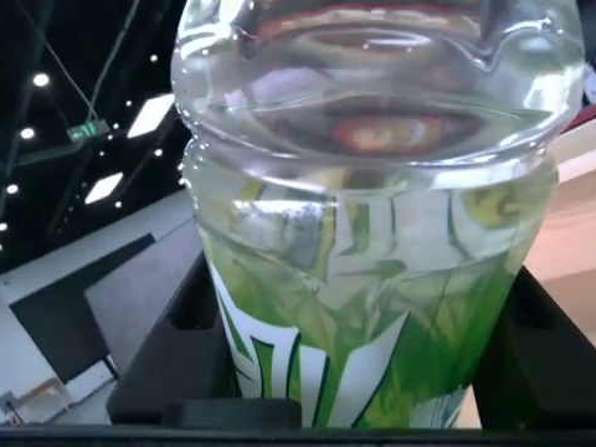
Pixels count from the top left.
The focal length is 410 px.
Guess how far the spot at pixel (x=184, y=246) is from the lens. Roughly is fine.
0.90 m
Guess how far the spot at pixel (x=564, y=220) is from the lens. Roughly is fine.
0.52 m
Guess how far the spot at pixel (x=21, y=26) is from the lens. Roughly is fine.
2.90 m
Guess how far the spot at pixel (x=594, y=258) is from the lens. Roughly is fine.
0.52 m
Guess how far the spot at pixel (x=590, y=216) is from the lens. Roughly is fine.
0.50 m
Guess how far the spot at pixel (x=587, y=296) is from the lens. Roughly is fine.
0.49 m
